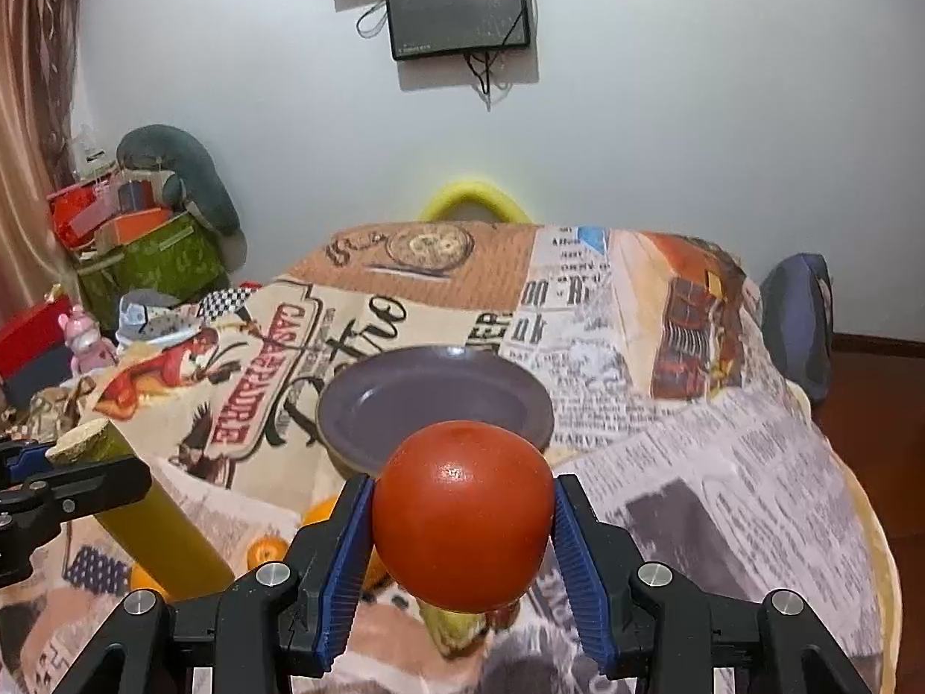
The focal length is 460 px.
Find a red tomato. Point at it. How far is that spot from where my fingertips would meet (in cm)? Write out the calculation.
Where the fingertips would meet: pixel (463, 503), depth ≈ 12.9 cm
Red tomato: pixel (463, 516), depth ≈ 9.9 cm
Forward = object depth − fingertip depth = 9.9 − 12.9 = -3.0 cm
Right of the fingertips ≈ 0.0 cm
Down from the fingertips ≈ -0.5 cm
Straight-line distance = √(forward² + right² + down²) = √((-3.0)² + 0.0² + (-0.5)²) = 3.0 cm
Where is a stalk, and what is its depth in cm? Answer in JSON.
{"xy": [164, 534], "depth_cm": 15.5}
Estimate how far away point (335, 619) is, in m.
0.07
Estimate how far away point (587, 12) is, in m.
0.94
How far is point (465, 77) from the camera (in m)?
1.14
